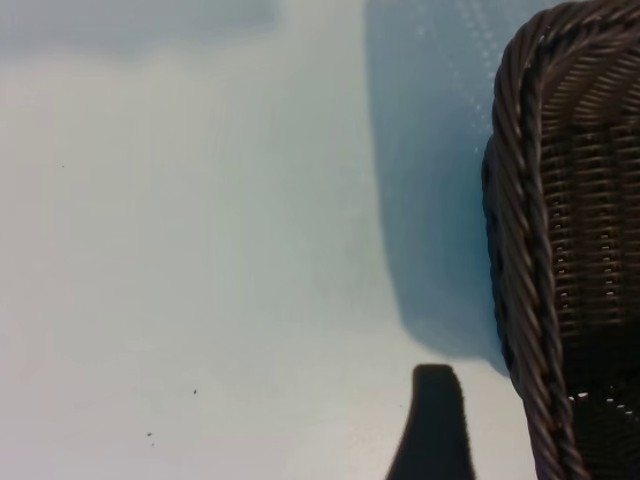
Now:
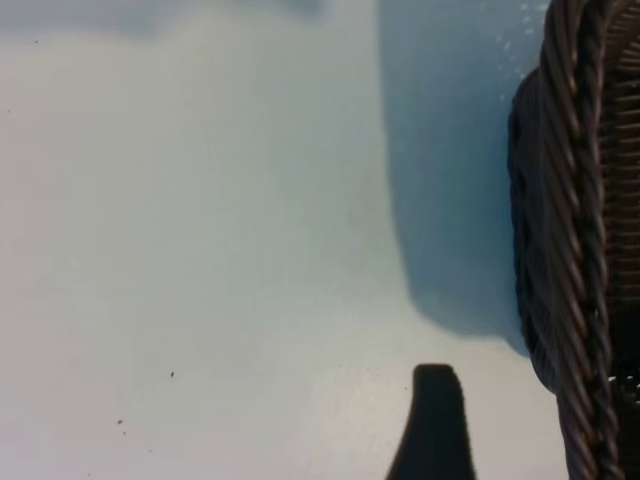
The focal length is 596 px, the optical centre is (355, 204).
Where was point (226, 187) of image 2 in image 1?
[241, 226]
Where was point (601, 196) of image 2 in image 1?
[546, 220]
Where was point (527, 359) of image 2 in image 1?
[507, 378]
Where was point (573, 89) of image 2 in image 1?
[519, 135]
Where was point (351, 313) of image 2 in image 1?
[349, 336]
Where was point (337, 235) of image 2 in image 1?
[336, 267]
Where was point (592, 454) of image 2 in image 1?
[551, 437]
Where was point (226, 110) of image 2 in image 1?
[241, 161]
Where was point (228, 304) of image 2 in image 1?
[242, 327]
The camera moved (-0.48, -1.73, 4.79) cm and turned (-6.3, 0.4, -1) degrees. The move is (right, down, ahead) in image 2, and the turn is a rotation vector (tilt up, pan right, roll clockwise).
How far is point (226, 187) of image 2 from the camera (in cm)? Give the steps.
In image 1: (241, 226)
Lens distortion: small
Without the rotation = (241, 226) rotated by (6.3, -0.4, 1) degrees = (237, 158)
Disparity in y = 158 - 187 = -29 px
Pixels from centre = 158 - 204 = -46 px
Depth = (focal length × move down - pixels from centre × move ahead) / disparity = (596 × (-1.73) - (-46) × 4.79) / (-29) = (-1031.08 - (-220.34)) / (-29) = -810.74 / (-29) = 28.0 cm
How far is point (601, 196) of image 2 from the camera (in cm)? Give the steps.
In image 1: (546, 220)
Lens distortion: small
Without the rotation = (546, 220) rotated by (6.3, -0.4, 1) degrees = (542, 158)
Disparity in x = 542 - 601 = -59 px
Pixels from centre = 542 - 355 = 187 px
Depth = (focal length × move right - pixels from centre × move ahead) / disparity = (596 × (-0.48) - 187 × 4.79) / (-59) = (-286.08 - 895.73) / (-59) = -1181.81 / (-59) = 20.0 cm
